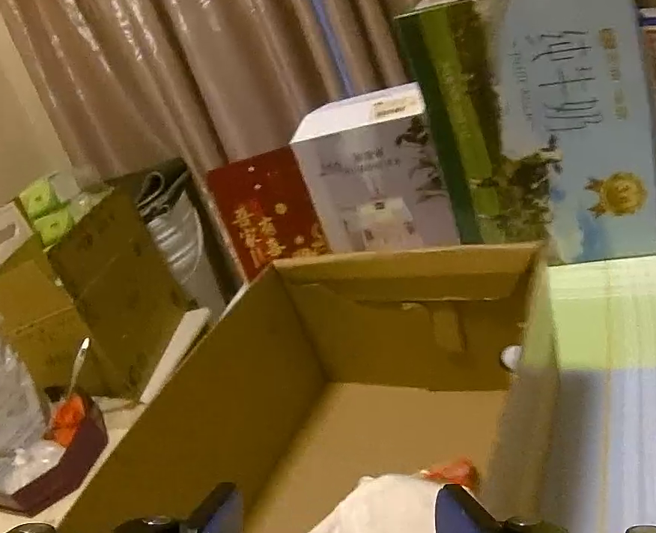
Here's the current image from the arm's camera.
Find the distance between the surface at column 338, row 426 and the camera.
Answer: around 17.4 inches
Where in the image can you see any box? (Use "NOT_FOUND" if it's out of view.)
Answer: column 190, row 368
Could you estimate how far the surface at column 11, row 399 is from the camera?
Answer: around 39.8 inches
